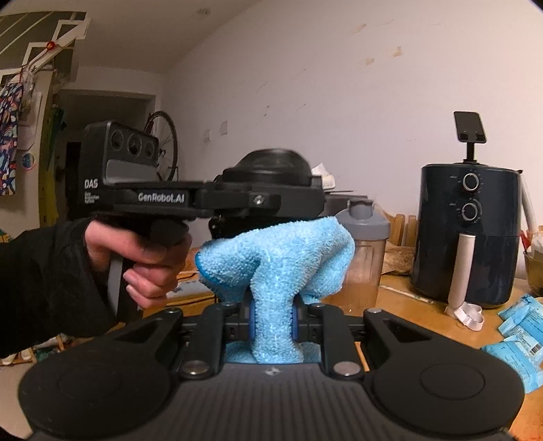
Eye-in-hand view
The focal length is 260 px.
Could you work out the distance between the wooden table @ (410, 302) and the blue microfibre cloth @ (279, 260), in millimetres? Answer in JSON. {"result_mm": 475}
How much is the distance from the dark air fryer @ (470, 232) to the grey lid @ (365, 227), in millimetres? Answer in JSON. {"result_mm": 249}
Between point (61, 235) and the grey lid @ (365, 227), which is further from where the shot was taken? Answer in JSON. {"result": "grey lid @ (365, 227)"}
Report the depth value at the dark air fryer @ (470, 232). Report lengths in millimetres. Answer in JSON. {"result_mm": 376}
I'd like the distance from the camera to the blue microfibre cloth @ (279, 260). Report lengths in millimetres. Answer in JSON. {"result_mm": 103}
